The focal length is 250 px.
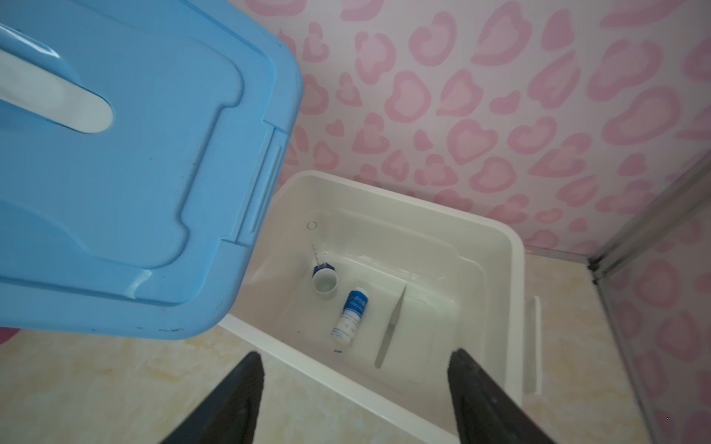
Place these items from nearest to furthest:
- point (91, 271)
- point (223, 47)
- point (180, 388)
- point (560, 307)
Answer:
point (91, 271) < point (223, 47) < point (180, 388) < point (560, 307)

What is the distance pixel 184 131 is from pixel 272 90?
7.6cm

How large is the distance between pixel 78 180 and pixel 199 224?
0.07m

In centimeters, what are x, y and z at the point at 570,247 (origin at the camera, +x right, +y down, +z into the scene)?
(42.5, 4.5, 48.7)

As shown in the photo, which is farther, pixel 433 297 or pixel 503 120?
pixel 433 297

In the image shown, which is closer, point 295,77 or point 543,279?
point 295,77

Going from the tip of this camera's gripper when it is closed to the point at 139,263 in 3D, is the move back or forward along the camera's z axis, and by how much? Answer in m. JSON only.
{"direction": "forward", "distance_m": 0.071}

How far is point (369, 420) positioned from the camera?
13.19 inches

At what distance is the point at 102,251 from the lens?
15.5 cm

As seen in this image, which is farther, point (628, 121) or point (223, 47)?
point (628, 121)

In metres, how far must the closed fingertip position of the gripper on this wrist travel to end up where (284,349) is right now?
0.16

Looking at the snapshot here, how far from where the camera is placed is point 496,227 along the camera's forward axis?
0.31m

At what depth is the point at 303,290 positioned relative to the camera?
0.45m

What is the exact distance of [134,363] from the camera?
0.39 metres

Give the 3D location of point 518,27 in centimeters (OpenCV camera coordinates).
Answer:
(19.5, -21.6, 29.4)

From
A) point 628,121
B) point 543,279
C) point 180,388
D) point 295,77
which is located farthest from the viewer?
point 543,279

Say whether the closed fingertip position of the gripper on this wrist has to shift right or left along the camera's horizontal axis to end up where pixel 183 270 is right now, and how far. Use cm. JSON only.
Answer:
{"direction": "left", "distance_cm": 12.1}

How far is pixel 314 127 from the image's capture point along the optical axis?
0.46 meters

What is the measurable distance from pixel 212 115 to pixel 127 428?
42.6 cm

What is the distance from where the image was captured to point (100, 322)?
0.15 metres

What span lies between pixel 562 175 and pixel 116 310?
0.55 m

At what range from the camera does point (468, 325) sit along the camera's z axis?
0.36 m

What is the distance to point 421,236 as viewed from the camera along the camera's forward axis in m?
0.37

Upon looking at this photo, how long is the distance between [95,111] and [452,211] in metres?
0.34

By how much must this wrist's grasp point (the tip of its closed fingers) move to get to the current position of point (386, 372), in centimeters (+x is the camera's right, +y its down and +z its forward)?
(4.9, 15.6, 27.2)

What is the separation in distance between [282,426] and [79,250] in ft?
1.03

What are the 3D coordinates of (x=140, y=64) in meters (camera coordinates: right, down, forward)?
(-0.141, -0.099, 0.165)
